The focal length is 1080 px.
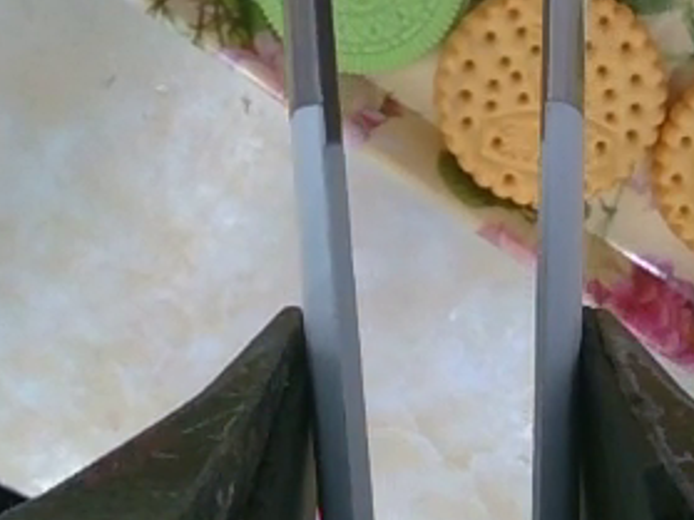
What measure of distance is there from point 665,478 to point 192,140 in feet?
0.584

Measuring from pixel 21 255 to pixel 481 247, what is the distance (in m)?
0.108

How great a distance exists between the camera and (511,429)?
264mm

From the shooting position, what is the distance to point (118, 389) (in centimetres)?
27.3

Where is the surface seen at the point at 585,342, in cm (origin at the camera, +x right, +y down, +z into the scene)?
(2.9, 1.0, 12.7)

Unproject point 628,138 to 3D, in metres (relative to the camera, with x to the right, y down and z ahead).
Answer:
(0.059, -0.025, 0.219)

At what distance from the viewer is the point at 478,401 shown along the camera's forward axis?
263mm

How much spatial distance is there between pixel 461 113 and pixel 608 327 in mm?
100

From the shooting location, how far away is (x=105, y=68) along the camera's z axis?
0.801ft

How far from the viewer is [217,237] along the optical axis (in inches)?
10.06

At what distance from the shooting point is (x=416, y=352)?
26.0cm

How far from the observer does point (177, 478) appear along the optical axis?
90 mm

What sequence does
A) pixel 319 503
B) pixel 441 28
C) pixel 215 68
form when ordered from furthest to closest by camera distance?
pixel 215 68, pixel 441 28, pixel 319 503

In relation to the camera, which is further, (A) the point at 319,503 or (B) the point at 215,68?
(B) the point at 215,68

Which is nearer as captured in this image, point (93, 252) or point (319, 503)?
point (319, 503)

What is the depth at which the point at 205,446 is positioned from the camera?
9.8 centimetres

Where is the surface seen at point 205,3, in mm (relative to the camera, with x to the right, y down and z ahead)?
(-29, -53, 225)

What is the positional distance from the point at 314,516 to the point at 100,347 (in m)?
0.156

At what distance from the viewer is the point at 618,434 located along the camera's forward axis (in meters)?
0.102

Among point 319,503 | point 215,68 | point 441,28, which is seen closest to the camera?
point 319,503

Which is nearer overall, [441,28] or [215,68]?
[441,28]

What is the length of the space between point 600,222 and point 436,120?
44 millimetres

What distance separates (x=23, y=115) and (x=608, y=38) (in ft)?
0.431
